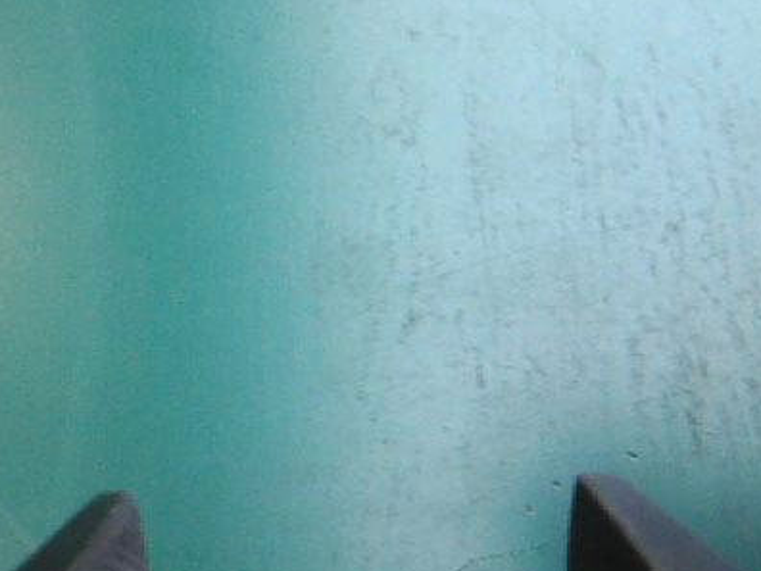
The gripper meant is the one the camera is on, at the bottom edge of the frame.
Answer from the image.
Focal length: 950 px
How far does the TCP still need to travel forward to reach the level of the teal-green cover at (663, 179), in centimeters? Something like 27.2 cm.
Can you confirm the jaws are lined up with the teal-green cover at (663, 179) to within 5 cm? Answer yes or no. No
